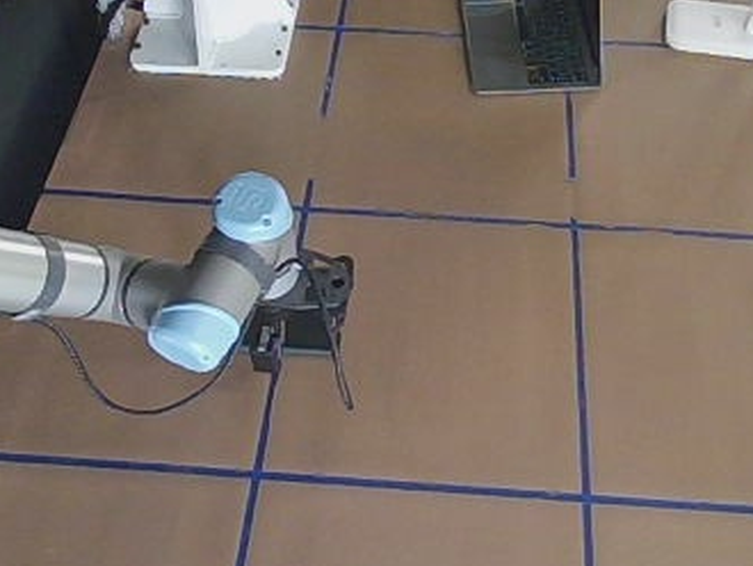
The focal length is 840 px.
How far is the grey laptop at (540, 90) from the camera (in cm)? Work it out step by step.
Real size ≈ 20.5 cm
Edges: (478, 94), (601, 87)
Apparent size = sqrt((601 - 478)^2 + (94 - 87)^2) = 123 px
Distance from the camera = focal length * real size / apparent size = 840 * 20.5 / 123 = 140.0 cm
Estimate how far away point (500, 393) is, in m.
1.087
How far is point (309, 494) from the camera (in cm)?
100.9
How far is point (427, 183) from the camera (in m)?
1.282
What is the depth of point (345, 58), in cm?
144.2
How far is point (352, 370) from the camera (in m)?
1.103
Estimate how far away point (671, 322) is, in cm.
114.8
